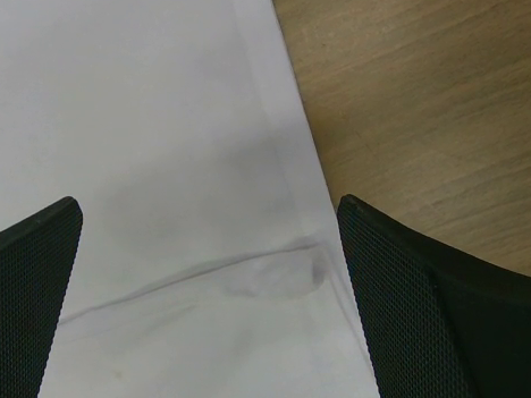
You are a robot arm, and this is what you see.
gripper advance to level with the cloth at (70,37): 5 inches
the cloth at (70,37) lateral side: left
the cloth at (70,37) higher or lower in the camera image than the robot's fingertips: higher
